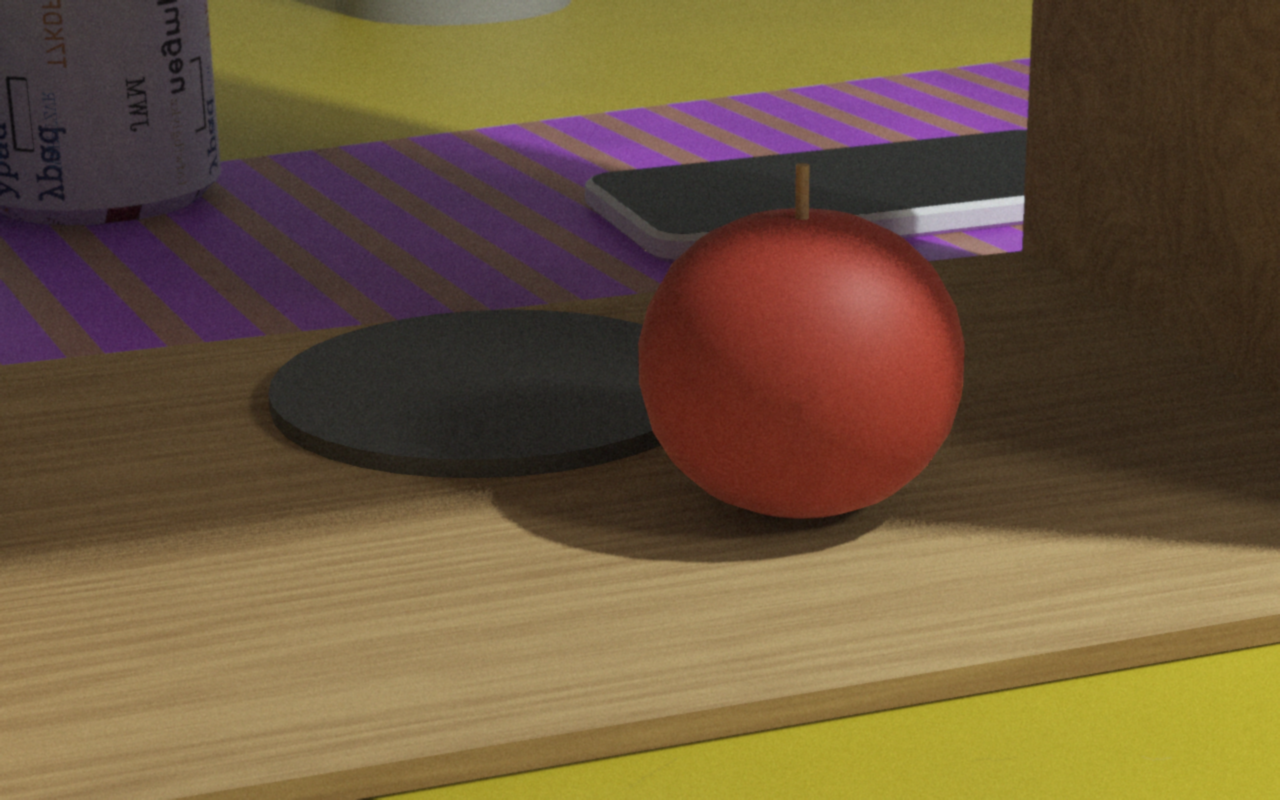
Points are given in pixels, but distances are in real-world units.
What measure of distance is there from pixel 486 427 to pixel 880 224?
19.0cm

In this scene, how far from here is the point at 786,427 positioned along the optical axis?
0.419 meters

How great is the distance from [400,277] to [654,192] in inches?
3.35

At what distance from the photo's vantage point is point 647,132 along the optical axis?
0.765 metres

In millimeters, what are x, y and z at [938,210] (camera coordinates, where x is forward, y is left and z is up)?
(646, -82, 52)

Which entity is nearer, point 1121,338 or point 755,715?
point 755,715

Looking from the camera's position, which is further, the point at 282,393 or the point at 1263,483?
the point at 282,393

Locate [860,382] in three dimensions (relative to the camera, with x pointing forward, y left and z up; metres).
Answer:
(0.418, -0.039, 0.003)

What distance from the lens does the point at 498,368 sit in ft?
1.708

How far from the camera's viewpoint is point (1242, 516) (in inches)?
17.58

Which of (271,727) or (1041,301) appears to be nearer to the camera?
(271,727)

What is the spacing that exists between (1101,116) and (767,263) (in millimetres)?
172

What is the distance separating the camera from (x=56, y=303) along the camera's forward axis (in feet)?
1.974

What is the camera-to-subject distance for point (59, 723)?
14.77 inches

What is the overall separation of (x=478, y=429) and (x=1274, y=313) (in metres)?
0.172

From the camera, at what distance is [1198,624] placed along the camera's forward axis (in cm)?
40.3

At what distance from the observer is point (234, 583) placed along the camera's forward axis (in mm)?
425
